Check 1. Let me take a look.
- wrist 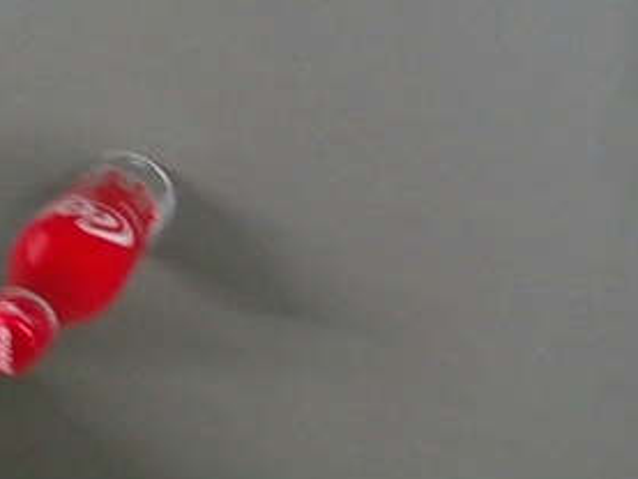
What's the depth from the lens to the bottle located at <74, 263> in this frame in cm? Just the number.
38.1
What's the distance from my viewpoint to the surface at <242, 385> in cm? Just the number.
54.1
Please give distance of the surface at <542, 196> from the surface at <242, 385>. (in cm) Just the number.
20.9
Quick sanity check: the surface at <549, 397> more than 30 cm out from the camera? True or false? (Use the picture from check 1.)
True
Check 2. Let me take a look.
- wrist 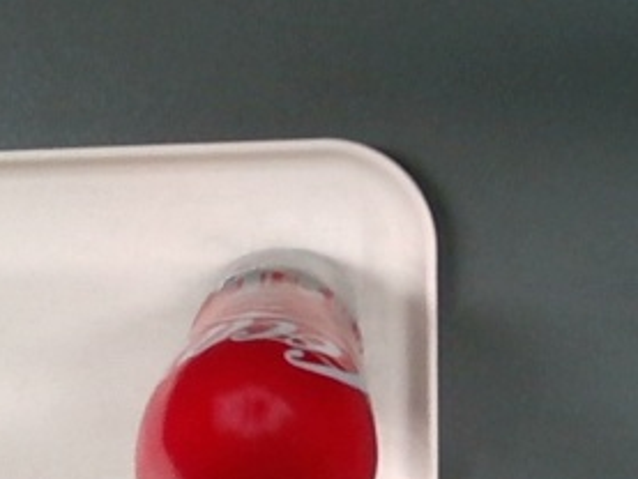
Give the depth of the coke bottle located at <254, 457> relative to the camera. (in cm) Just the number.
15.9
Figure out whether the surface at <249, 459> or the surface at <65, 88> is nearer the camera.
surface at <249, 459>
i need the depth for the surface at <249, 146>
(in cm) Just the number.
28.9
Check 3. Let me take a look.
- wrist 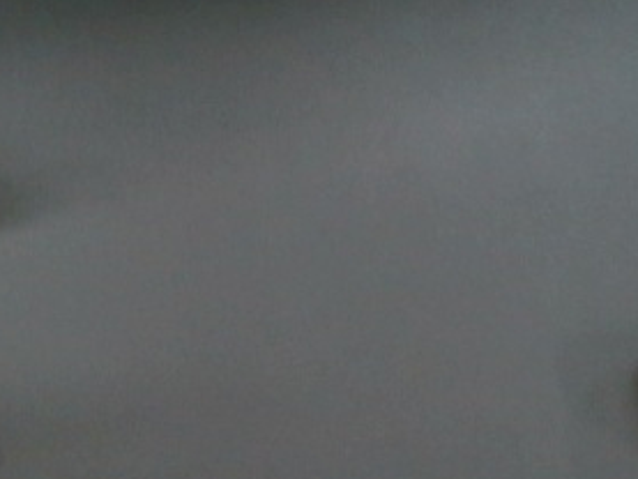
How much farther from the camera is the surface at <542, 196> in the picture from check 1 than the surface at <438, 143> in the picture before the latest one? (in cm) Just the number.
20.4
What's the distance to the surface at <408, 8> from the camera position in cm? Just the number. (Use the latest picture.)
52.4
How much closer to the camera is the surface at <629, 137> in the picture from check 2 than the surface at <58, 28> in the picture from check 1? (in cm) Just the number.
18.6
